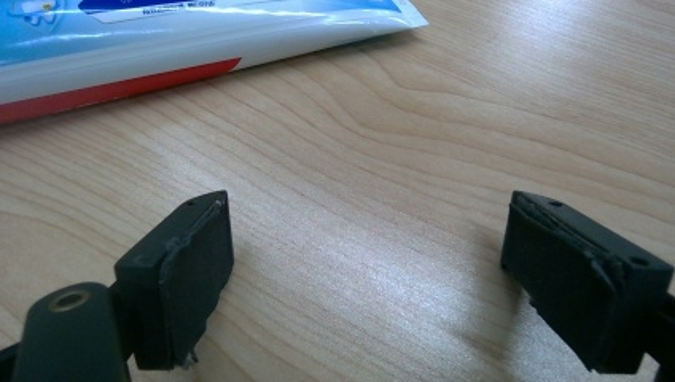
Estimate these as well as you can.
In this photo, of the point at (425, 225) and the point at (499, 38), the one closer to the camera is the point at (425, 225).
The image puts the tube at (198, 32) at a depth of 12.1cm.
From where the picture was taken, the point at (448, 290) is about 10.0cm away.
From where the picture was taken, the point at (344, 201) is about 11.3cm away.
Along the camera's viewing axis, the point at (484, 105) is 13.2cm out.
